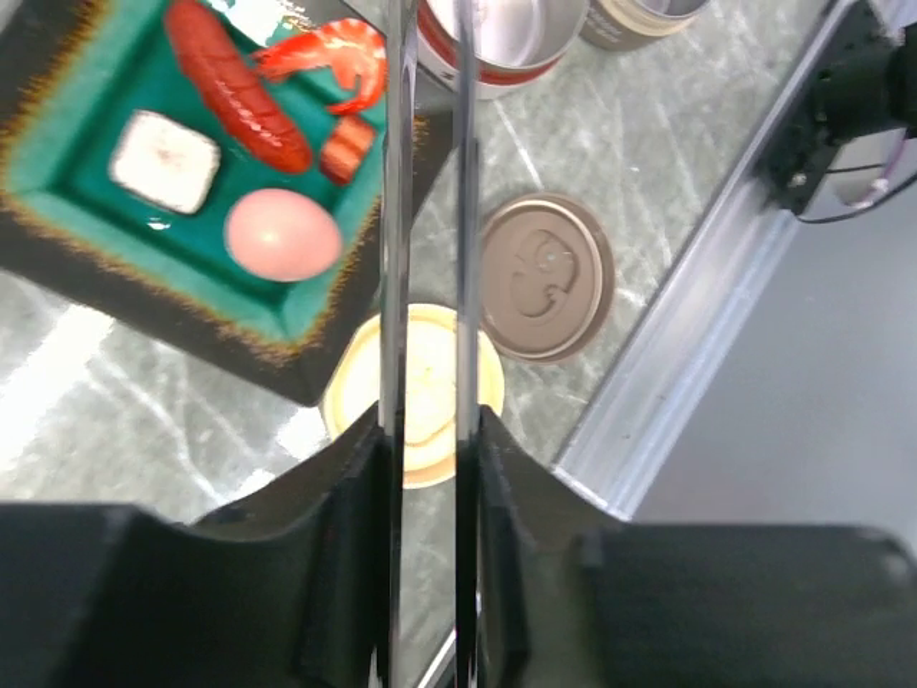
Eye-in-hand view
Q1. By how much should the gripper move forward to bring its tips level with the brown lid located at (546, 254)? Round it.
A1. 22 cm

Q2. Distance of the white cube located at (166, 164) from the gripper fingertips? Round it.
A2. 21 cm

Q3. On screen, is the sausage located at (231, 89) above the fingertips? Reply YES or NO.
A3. YES

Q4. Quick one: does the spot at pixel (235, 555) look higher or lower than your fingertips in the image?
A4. Lower

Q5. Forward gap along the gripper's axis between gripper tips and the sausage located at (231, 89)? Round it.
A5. 19 cm

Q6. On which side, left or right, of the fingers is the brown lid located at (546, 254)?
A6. Right

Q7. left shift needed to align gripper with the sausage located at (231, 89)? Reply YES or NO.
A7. YES

